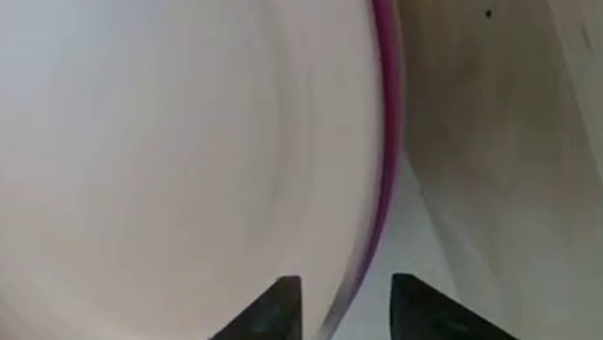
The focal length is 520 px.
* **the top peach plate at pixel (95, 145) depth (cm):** 16.9
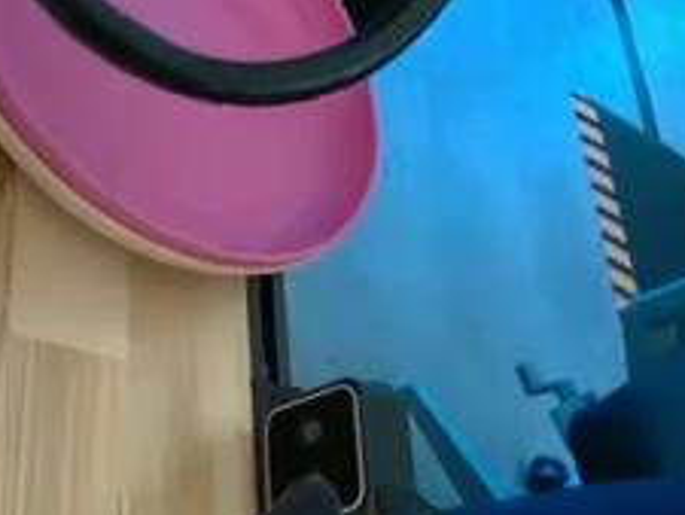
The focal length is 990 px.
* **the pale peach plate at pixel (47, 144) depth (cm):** 29.6
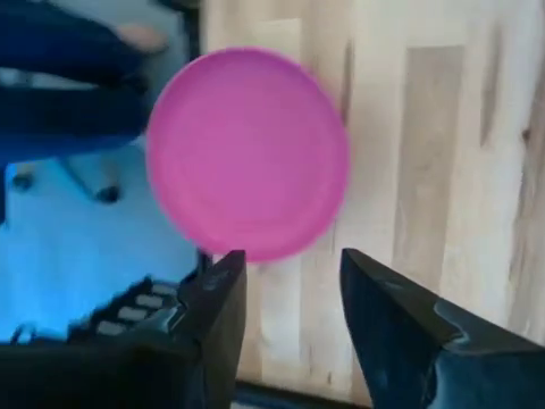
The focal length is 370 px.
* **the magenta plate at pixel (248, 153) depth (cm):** 35.5
